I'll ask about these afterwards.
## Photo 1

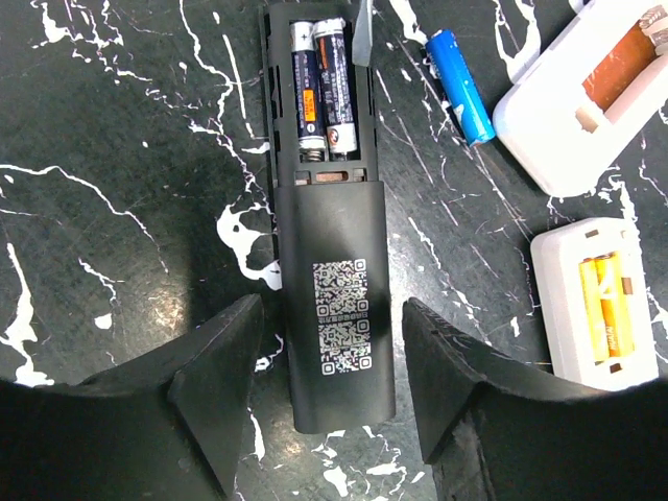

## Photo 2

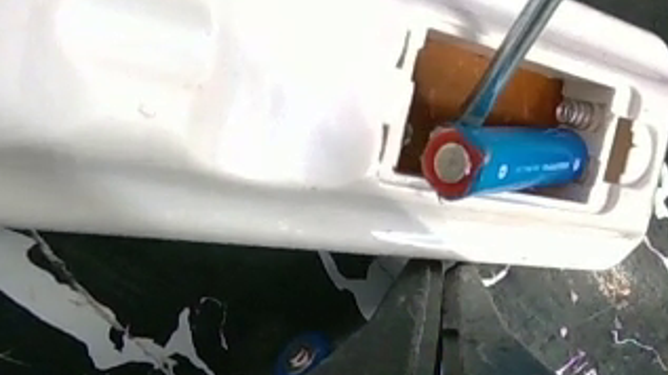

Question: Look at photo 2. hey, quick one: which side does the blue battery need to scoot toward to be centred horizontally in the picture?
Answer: Left

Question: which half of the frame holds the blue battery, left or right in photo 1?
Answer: Right

